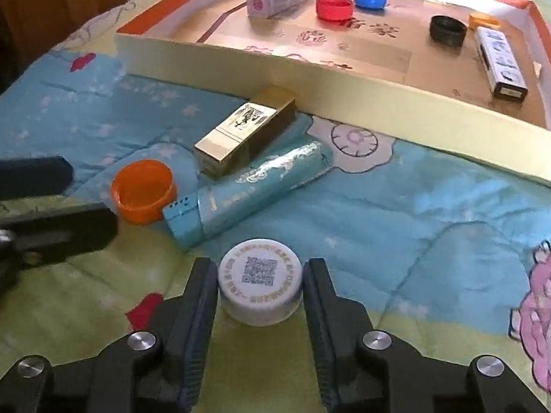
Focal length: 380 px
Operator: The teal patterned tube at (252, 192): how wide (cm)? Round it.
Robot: 2 centimeters
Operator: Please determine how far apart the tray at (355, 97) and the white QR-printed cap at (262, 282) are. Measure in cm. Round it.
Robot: 11 centimeters
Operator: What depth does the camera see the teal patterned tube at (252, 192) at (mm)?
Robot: 161 millimeters
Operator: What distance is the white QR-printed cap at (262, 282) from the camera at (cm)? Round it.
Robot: 12 centimeters
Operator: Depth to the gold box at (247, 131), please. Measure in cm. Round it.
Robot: 18 centimeters
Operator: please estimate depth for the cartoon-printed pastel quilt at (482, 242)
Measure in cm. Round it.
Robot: 14 centimeters
